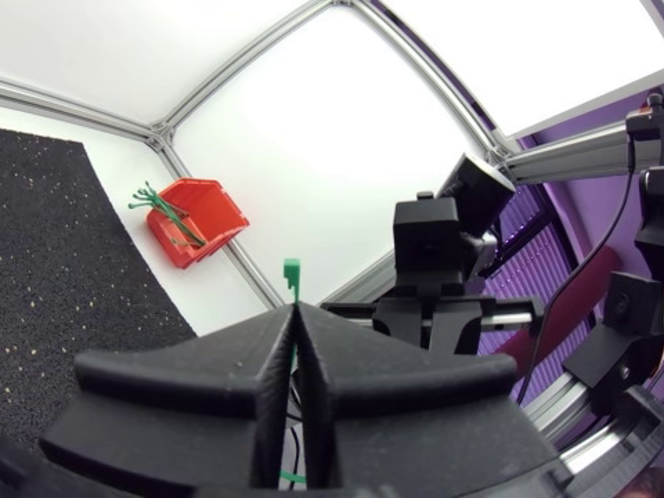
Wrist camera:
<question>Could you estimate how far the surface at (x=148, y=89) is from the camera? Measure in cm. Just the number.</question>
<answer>63.5</answer>
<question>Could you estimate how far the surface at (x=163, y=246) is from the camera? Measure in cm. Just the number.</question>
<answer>56.4</answer>
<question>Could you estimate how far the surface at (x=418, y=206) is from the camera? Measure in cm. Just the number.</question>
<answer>20.2</answer>
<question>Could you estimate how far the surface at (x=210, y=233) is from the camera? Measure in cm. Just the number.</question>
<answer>73.5</answer>
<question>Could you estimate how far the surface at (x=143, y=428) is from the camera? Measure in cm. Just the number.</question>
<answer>3.1</answer>
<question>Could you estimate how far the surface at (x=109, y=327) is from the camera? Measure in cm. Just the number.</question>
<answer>32.2</answer>
